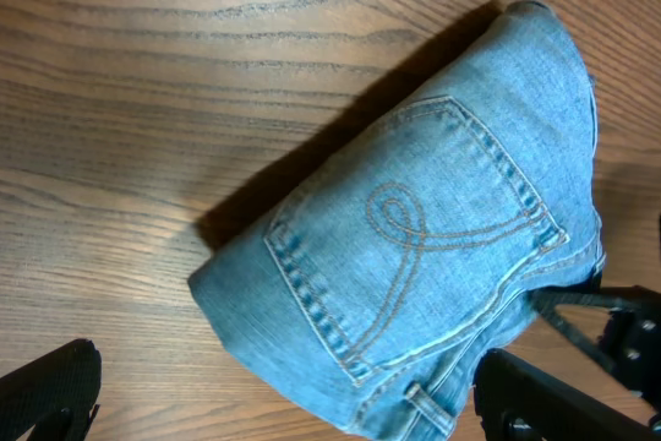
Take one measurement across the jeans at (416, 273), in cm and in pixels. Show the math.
Actual size ≈ 22.5 cm
Endpoints: (278, 391), (595, 122)
Apparent size = √((595 - 278)² + (391 - 122)²) = 416 px
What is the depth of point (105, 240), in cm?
21.3
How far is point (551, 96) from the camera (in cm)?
19.9
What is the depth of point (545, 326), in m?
0.391
